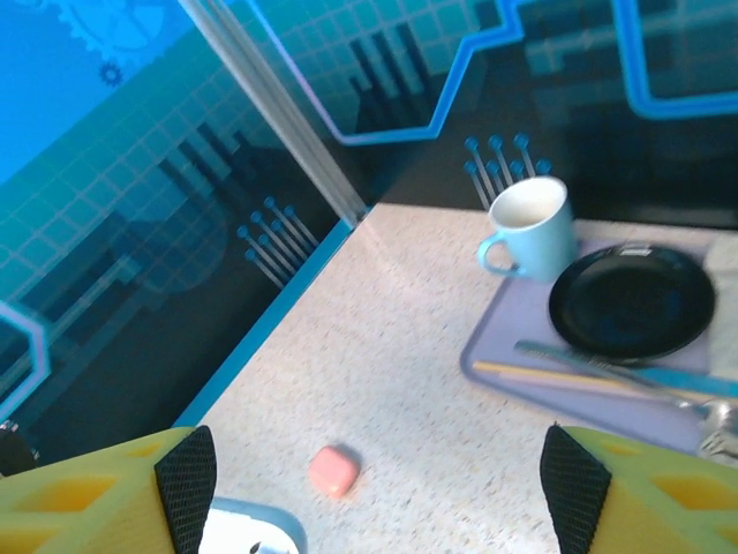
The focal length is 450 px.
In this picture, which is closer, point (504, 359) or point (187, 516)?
point (187, 516)

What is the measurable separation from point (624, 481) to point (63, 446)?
80.1 centimetres

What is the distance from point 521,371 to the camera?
47.5cm

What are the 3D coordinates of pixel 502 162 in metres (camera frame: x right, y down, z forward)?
(0.174, -0.158, 0.595)

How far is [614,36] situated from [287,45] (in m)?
0.456

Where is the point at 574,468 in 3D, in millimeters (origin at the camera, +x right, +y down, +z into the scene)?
(36, 33, 79)

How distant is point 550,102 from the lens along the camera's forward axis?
0.484 m

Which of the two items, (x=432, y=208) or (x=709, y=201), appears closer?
(x=709, y=201)

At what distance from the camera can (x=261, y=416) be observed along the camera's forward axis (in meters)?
0.650

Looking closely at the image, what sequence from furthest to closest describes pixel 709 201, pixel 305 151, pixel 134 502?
pixel 305 151
pixel 709 201
pixel 134 502

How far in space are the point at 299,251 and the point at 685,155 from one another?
62.7 cm

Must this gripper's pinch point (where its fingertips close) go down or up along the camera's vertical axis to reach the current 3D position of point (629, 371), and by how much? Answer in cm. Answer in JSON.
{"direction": "down", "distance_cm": 4.8}

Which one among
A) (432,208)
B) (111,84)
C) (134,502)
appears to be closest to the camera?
(134,502)

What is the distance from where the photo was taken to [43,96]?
580 millimetres

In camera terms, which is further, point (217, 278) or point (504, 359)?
point (217, 278)

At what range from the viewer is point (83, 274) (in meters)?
0.642

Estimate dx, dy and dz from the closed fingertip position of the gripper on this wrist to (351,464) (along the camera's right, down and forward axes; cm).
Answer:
(-2.3, 16.8, 40.6)

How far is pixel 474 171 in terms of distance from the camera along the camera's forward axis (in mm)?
641

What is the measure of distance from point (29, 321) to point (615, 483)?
73.8cm

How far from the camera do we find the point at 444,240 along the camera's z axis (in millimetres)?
696

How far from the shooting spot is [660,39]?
378 mm

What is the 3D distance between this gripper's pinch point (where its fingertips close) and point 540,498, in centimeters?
37.2

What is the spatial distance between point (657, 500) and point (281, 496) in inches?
21.58

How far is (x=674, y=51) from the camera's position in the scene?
379 millimetres

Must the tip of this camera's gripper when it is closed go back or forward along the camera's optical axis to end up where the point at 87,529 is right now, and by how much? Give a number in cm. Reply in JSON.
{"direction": "back", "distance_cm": 3.7}

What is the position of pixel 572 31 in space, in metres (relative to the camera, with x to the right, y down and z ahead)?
(0.187, -0.232, 0.415)

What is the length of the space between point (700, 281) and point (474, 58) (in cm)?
32.5
